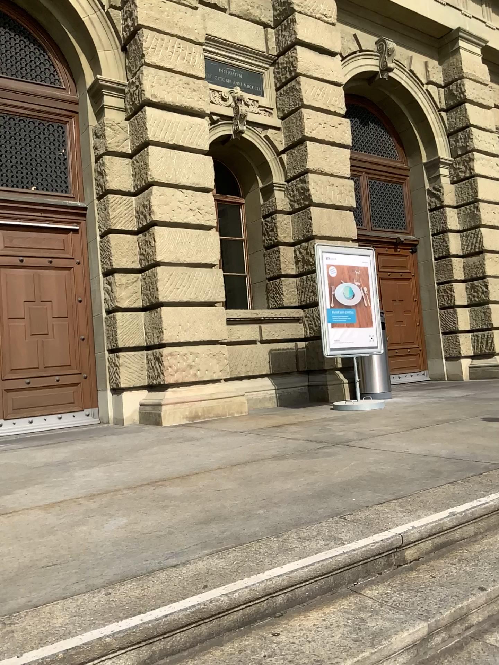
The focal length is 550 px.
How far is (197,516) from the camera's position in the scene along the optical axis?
2.49 metres

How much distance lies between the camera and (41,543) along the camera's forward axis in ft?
7.54

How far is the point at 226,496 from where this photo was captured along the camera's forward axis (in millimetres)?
2826

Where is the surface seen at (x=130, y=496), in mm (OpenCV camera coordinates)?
(-640, 924, 2994)

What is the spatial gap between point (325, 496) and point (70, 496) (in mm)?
1461

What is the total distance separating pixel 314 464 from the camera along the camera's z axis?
11.3ft

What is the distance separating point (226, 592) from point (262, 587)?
124 mm

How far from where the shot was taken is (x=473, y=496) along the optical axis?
244 centimetres

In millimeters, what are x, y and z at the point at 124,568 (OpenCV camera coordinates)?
(-431, 851, 1934)

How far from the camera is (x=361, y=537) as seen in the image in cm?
208

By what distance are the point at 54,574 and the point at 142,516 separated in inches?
25.5

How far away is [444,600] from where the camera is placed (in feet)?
6.06

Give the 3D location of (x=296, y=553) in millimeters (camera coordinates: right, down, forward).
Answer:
(170, 808, 1962)

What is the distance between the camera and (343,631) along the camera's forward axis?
1687 mm

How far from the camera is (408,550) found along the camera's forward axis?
219 centimetres
